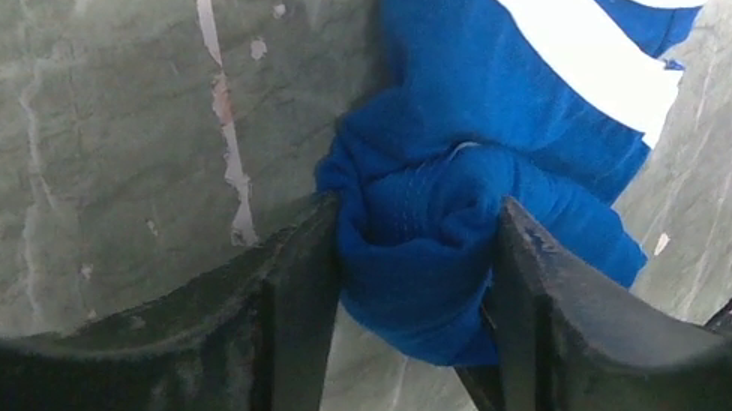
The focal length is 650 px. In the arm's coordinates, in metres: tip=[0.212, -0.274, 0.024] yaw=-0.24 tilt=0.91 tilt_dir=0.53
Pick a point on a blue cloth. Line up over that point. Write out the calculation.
Blue cloth: at (479, 132)
Going straight down, the gripper lands at: (412, 204)
Gap right in the picture ~ 0.013 m
Gap up in the picture ~ 0.017 m
Picture right, in the arm's axes = (cos(yaw), sin(yaw)) = (cos(-0.24), sin(-0.24)) = (0.971, -0.238)
Picture up, in the arm's axes = (-sin(yaw), cos(yaw)) = (0.238, 0.971)
Move = gap right * picture right + gap up * picture up = 0.013 * (0.971, -0.238) + 0.017 * (0.238, 0.971) = (0.017, 0.013) m
Target = tip + move = (0.212, -0.274) + (0.017, 0.013) = (0.229, -0.261) m
Distance to move = sqrt(0.017**2 + 0.013**2) = 0.021 m
Lined up already (within 0.02 m)? 0.021 >= 0.02, so no
